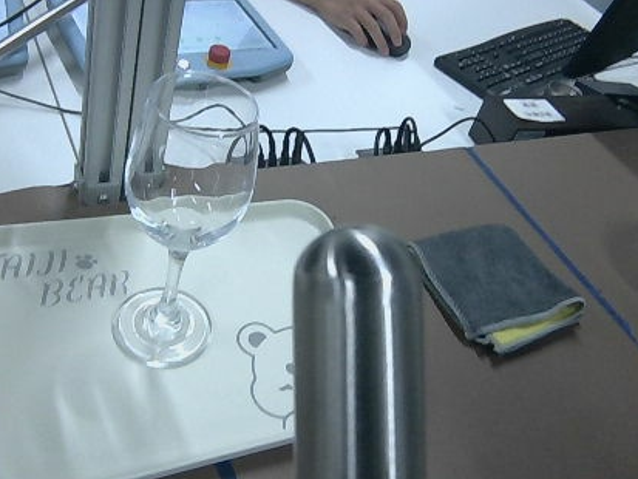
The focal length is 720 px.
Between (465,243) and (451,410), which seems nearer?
(451,410)

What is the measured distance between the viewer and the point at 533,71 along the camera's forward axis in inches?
47.88

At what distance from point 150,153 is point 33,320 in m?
0.18

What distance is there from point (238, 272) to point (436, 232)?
0.686 feet

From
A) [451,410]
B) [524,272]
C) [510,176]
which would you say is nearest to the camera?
[451,410]

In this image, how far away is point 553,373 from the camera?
596 mm

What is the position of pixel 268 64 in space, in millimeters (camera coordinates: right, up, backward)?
(-71, 246, -994)

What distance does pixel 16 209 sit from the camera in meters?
0.57

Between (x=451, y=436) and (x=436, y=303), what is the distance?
128 mm

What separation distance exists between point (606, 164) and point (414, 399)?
83.6cm

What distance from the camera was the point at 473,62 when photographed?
118.7cm

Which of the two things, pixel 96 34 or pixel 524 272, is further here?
pixel 524 272

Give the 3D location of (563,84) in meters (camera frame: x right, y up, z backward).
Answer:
(0.385, 0.245, -1.127)

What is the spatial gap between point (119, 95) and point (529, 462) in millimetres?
404

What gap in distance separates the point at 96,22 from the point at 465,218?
1.309 feet

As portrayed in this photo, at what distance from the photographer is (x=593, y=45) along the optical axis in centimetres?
90.6

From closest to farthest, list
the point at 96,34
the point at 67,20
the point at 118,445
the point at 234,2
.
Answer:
1. the point at 118,445
2. the point at 96,34
3. the point at 67,20
4. the point at 234,2

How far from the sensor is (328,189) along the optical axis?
69.8 centimetres

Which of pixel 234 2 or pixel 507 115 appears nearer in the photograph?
pixel 507 115

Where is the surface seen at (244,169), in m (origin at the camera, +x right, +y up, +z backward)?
(-0.044, 0.041, -0.420)

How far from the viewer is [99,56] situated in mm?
511

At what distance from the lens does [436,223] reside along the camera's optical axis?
703 millimetres

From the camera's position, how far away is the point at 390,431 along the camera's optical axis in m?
0.11
